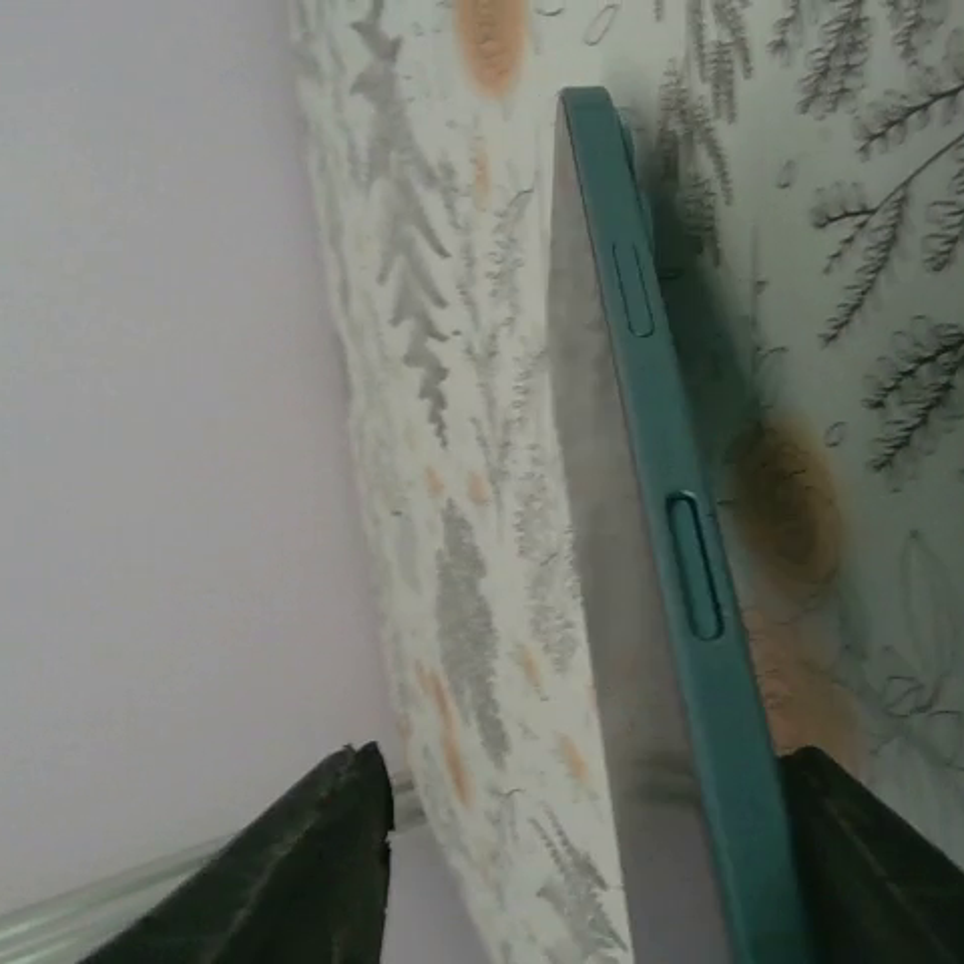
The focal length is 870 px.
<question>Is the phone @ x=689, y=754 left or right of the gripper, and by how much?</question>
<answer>Probably 1.1 centimeters to the right.</answer>
